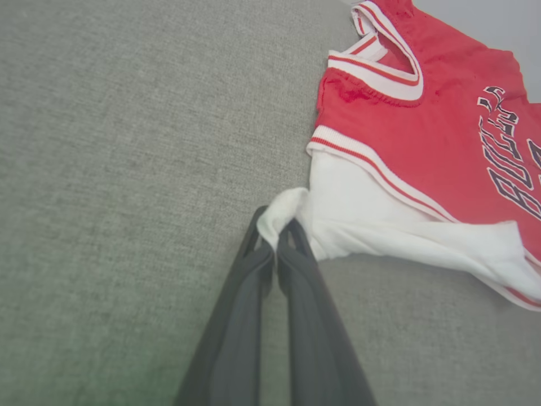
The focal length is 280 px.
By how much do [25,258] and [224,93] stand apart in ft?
0.39

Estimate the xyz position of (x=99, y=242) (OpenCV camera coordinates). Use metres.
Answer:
(-0.064, 0.015, 0.107)

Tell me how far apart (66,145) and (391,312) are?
0.16 metres

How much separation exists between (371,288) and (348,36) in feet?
0.76

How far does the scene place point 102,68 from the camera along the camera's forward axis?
0.14 meters

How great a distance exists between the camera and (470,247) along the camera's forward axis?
0.14 m

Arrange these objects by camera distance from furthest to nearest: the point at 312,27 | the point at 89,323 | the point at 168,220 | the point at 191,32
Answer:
the point at 312,27 > the point at 191,32 > the point at 168,220 > the point at 89,323

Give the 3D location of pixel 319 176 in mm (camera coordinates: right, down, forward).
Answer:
(26, -15, 147)

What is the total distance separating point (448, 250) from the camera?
13.4 centimetres

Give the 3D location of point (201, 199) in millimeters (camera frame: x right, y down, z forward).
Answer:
(-30, -2, 124)

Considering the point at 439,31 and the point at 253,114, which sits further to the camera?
the point at 439,31

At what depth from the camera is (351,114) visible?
182 millimetres

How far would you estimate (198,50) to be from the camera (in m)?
0.17

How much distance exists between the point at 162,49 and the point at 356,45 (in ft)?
0.54

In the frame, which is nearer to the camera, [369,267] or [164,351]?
[164,351]

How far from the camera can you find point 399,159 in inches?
6.96

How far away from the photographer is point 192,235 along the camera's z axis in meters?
0.12

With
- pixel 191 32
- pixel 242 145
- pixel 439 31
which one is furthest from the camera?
pixel 439 31

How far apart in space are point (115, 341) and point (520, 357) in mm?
203

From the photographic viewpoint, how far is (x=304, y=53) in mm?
206

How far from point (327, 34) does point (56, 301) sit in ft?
0.86

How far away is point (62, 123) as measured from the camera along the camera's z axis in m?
0.12

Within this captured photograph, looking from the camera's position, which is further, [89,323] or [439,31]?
[439,31]
